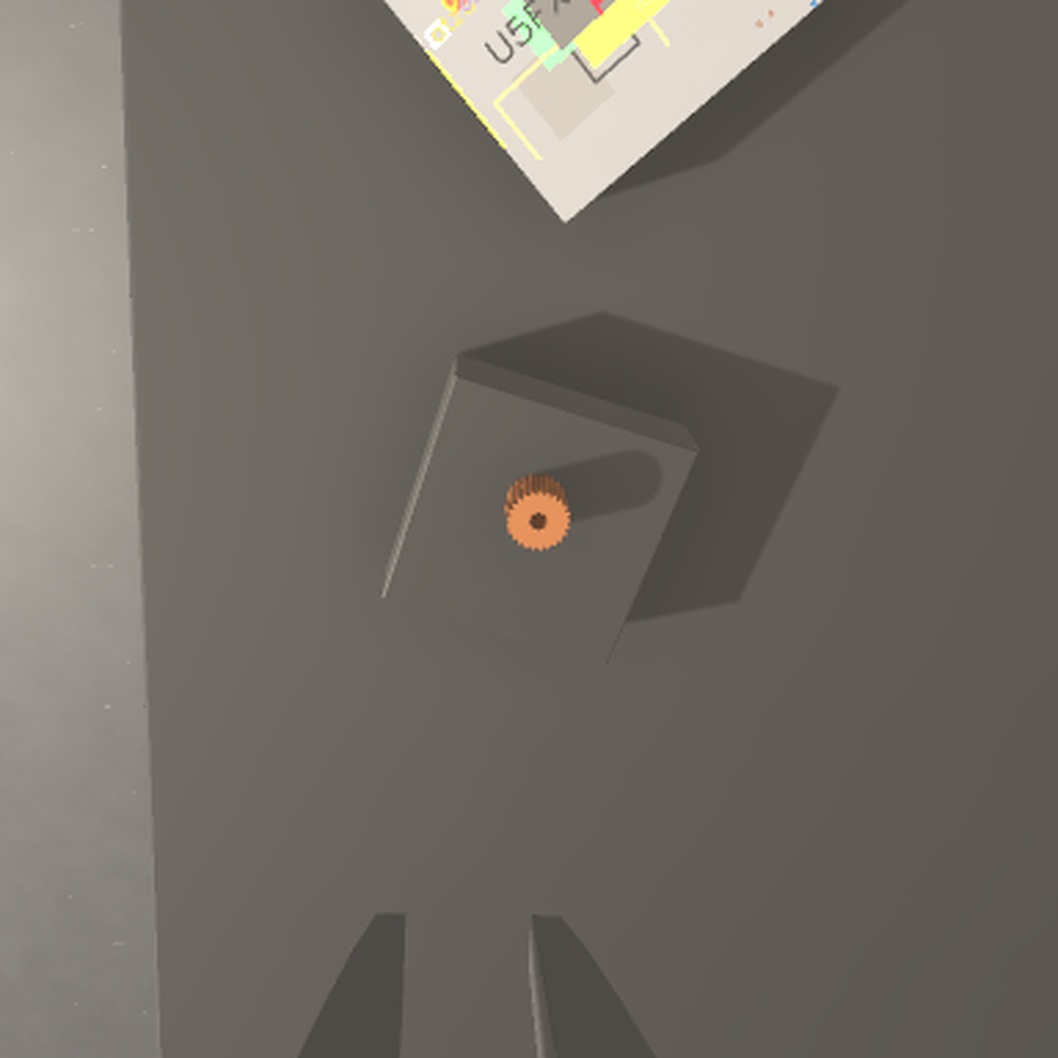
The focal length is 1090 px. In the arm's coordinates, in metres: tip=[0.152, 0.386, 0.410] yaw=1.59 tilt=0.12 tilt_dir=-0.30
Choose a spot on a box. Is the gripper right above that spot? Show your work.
Box: pixel (602, 486)
Spot straight below the gripper: (474, 341)
Offset right in the image ≈ 0.050 m
Offset up in the image ≈ -0.046 m
Image right, in the arm's axes = (cos(yaw), sin(yaw)) = (cos(1.59), sin(1.59)) = (-0.019, 1.000)
Image up, in the arm's axes = (-sin(yaw), cos(yaw)) = (-1.000, -0.019)
Move = offset right × image right + offset up × image up = 0.050 × (-0.019, 1.000) + (-0.046) × (-1.000, -0.019) = (0.045, 0.051) m
Target = tip + move = (0.152, 0.386) + (0.045, 0.051) = (0.197, 0.437) m
Distance to move = √(0.045² + 0.051²) = 0.068 m
Lined up (within 0.02 m)? 0.068 ≥ 0.02, so no
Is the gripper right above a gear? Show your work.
Gear: pixel (538, 511)
Spot straight below the gripper: (474, 341)
Offset right in the image ≈ 0.025 m
Offset up in the image ≈ -0.048 m
Image right, in the arm's axes = (cos(yaw), sin(yaw)) = (cos(1.59), sin(1.59)) = (-0.019, 1.000)
Image up, in the arm's axes = (-sin(yaw), cos(yaw)) = (-1.000, -0.019)
Move = offset right × image right + offset up × image up = 0.025 × (-0.019, 1.000) + (-0.048) × (-1.000, -0.019) = (0.048, 0.026) m
Target = tip + move = (0.152, 0.386) + (0.048, 0.026) = (0.200, 0.412) m
Distance to move = √(0.048² + 0.026²) = 0.055 m
Lined up (within 0.02 m)? 0.055 ≥ 0.02, so no
